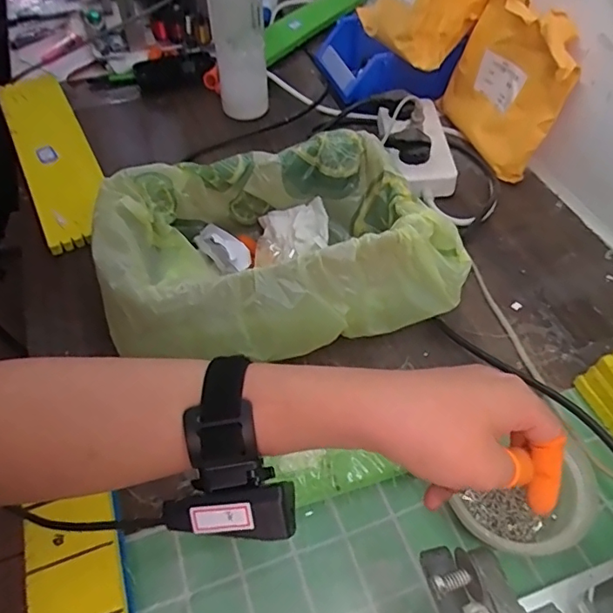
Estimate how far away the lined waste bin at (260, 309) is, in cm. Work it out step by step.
Edges: (101, 299), (459, 234)
Actual size ≈ 32.8 cm
Size in pixels = √((459 − 101)² + (299 − 234)²) = 364 px
Focal length ≈ 530 px
Distance = focal length × actual size ÷ size in pixels = 530 × 32.8 ÷ 364 = 47.8 cm
